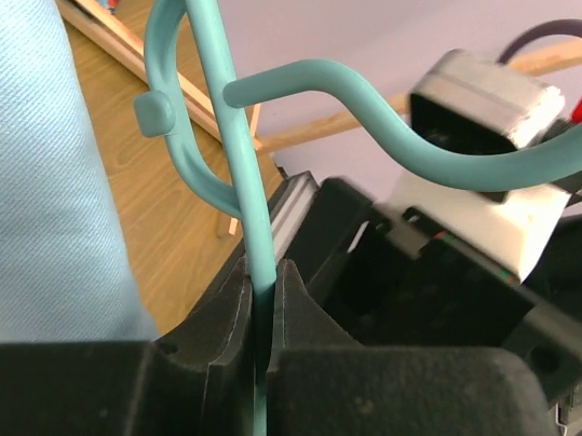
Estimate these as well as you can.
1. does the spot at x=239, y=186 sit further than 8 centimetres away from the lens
yes
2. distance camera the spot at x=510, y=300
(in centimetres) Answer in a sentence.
The depth of the spot at x=510, y=300 is 14.4 centimetres.
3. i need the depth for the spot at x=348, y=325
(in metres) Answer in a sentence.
From the lens, the spot at x=348, y=325 is about 0.186 metres away.
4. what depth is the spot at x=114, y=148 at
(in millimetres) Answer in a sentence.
In this image, the depth of the spot at x=114, y=148 is roughly 467 millimetres.
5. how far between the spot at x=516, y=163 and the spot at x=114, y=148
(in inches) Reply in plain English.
Straight-line distance, the spot at x=516, y=163 to the spot at x=114, y=148: 17.9 inches.
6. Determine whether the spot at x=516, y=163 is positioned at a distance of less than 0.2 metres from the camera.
yes
